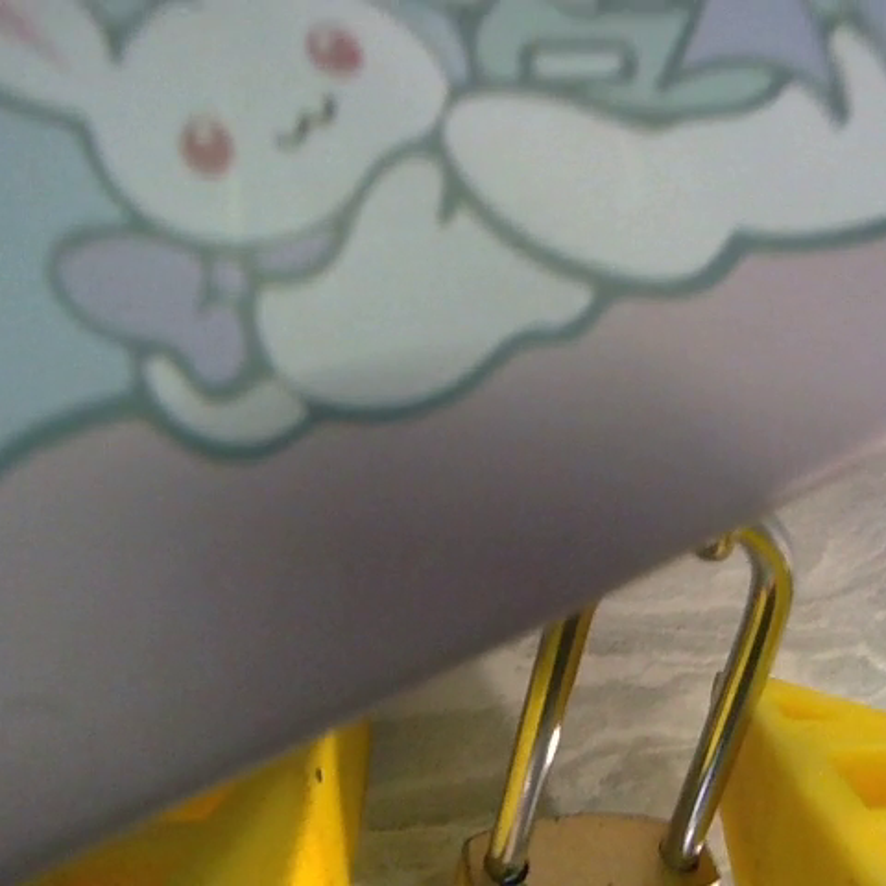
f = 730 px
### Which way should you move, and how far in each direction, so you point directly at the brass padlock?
Adjust 0.5 cm to the right and 0.6 cm down.

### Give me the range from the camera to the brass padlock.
About 8.3 cm from the camera.

